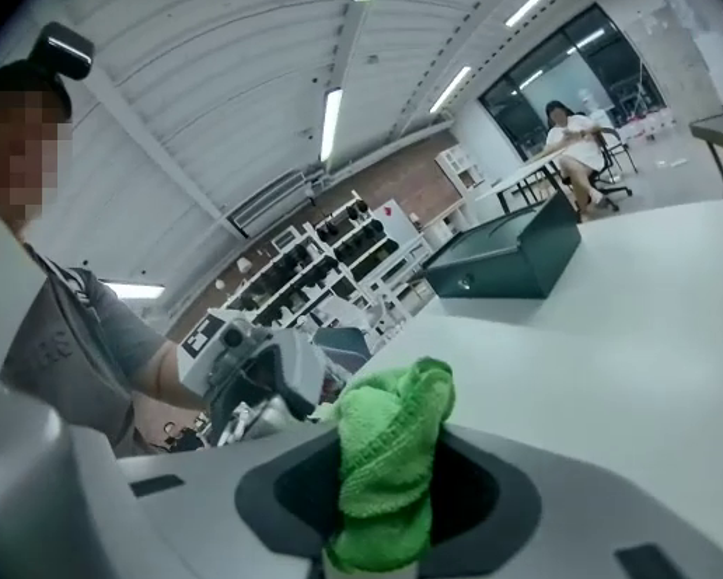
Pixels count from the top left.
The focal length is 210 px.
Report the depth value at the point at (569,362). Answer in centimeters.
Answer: 11.6 cm.
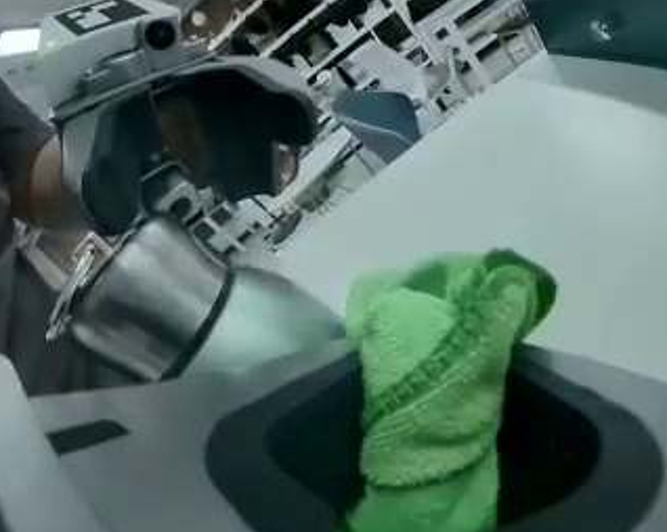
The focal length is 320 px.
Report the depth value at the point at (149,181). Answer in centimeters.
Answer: 19.4 cm.
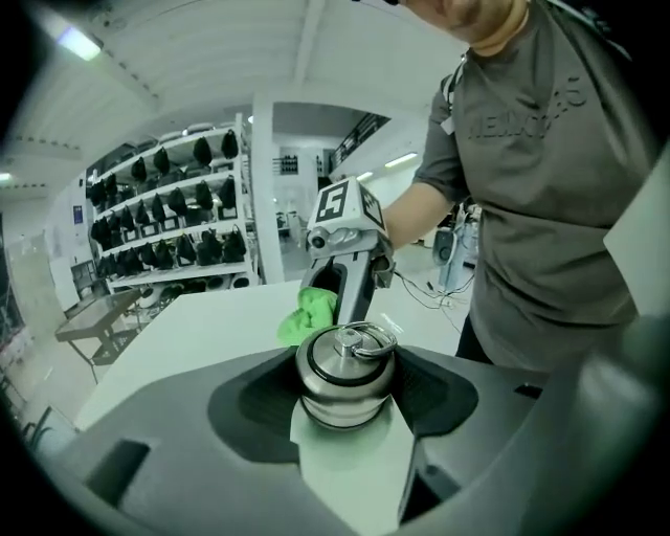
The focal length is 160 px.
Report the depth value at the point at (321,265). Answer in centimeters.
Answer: 20.5 cm.
